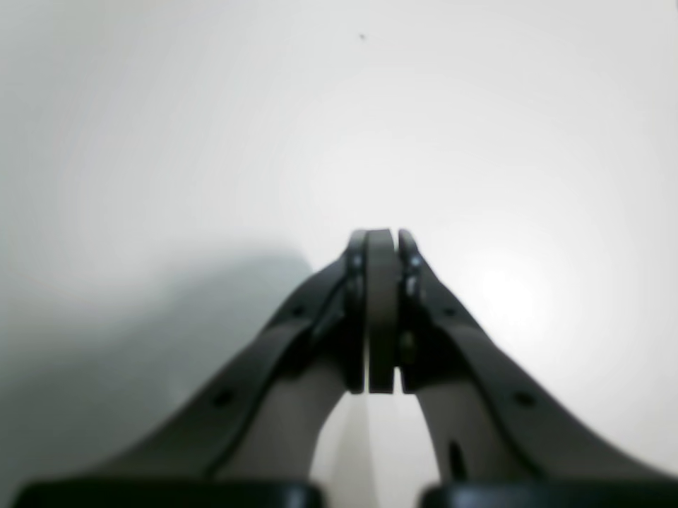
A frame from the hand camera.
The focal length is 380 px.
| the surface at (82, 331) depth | 135 mm. |
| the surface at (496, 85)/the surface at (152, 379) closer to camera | The surface at (152, 379). |
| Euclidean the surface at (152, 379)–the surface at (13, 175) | 83 mm. |
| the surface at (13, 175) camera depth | 138 mm. |
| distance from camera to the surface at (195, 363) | 134 mm. |
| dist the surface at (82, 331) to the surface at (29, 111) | 77 mm. |
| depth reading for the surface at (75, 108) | 141 mm. |
